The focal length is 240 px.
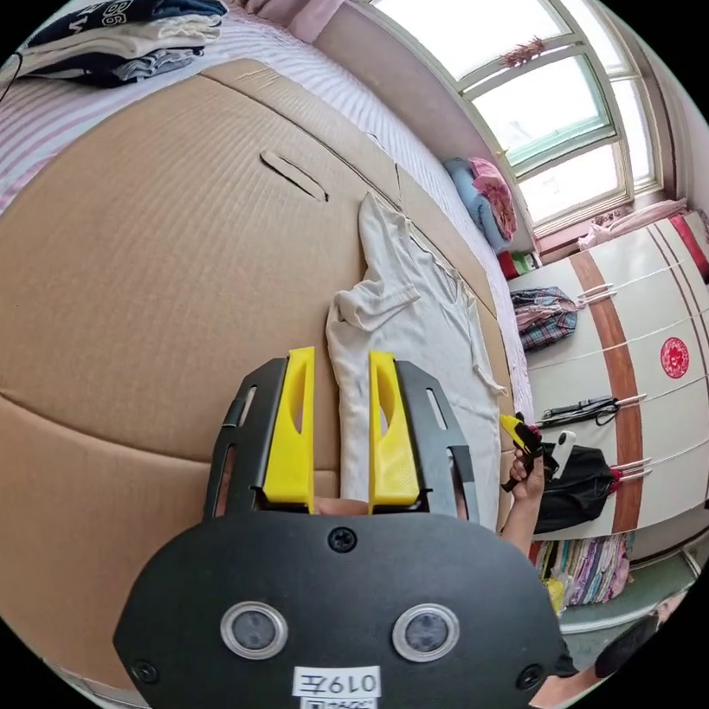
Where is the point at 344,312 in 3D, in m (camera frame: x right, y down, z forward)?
(-0.014, -0.057, 0.328)

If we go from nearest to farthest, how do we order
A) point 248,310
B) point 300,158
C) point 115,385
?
point 115,385, point 248,310, point 300,158

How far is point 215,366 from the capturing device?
0.207 metres

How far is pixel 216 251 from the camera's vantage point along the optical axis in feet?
0.757

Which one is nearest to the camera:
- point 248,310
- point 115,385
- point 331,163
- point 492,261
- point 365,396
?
point 115,385

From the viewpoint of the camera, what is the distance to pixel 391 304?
1.443 feet

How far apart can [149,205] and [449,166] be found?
271.3 centimetres

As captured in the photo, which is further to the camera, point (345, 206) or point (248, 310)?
point (345, 206)

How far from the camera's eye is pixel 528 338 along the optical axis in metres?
2.475

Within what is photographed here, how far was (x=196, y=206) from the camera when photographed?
21.9 cm

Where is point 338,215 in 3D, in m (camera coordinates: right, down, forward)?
(-0.026, -0.261, 0.417)

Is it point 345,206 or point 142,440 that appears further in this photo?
point 345,206

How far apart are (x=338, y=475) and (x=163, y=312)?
0.263 metres

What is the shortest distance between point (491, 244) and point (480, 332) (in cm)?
195.4

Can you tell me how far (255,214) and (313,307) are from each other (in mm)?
154

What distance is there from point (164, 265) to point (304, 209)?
0.248m

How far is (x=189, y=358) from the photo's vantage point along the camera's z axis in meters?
0.190

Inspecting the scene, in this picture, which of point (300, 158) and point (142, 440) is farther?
point (300, 158)

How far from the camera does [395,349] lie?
42.3cm

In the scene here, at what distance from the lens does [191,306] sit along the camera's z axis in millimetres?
201

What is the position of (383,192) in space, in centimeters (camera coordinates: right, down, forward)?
(8.8, -45.5, 60.1)

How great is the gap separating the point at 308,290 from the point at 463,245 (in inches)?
42.51

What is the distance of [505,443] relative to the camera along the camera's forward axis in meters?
0.855
